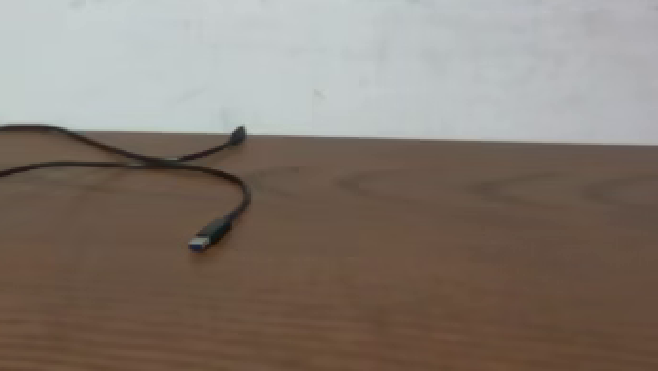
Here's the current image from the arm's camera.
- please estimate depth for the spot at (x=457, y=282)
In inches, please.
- Looks like 16.6 inches.
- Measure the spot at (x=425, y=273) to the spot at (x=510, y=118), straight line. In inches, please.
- I'd say 10.1 inches.
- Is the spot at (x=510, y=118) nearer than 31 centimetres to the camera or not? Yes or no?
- no
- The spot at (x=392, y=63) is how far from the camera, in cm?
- The depth is 59.5 centimetres.
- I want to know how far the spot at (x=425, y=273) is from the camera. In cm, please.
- Estimated at 42.8 centimetres.
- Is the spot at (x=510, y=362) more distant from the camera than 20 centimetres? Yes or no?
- yes
